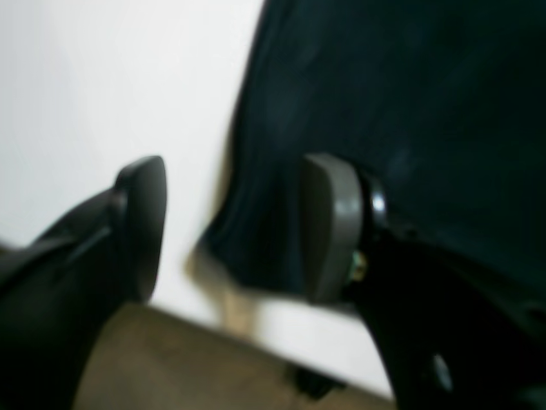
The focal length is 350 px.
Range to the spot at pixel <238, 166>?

13.8 centimeters

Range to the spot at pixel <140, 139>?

14.4 centimeters

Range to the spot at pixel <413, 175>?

13.6 centimeters

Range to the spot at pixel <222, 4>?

13.4 centimeters

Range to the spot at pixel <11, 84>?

13.8 centimeters

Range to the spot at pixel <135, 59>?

13.7 centimeters

